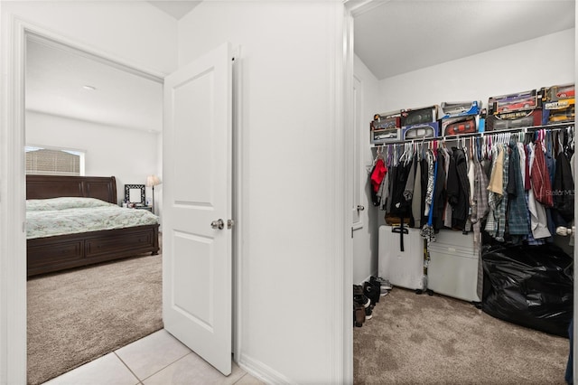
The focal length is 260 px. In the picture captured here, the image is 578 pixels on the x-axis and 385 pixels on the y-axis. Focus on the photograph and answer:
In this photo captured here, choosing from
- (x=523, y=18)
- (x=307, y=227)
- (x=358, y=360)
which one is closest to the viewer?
(x=307, y=227)

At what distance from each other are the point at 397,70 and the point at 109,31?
2.84 metres

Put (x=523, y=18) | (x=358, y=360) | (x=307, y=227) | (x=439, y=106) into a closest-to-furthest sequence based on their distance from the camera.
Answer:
1. (x=307, y=227)
2. (x=358, y=360)
3. (x=523, y=18)
4. (x=439, y=106)

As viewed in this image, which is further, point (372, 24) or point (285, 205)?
point (372, 24)

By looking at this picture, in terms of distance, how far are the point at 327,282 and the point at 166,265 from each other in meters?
1.35

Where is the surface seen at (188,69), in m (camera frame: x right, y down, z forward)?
(-0.68, -0.83, 1.75)

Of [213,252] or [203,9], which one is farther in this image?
[203,9]

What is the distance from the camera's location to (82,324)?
6.89 feet

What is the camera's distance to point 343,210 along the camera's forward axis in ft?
4.13

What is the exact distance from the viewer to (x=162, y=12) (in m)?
1.98

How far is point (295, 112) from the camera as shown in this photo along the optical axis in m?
1.40

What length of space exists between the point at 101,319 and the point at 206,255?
4.48 feet

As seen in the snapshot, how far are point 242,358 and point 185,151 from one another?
1398mm

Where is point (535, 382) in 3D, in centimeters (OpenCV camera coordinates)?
(143, 111, 151)

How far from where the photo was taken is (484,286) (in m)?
2.34

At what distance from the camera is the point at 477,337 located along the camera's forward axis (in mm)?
1937

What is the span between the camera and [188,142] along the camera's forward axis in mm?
1761

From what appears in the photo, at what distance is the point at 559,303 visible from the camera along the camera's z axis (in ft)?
6.26

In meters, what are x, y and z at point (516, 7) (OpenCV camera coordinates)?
(1.74, -1.42, 2.00)

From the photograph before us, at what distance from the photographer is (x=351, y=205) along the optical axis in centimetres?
132

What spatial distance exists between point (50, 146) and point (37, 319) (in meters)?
4.24

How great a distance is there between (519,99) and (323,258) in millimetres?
2400
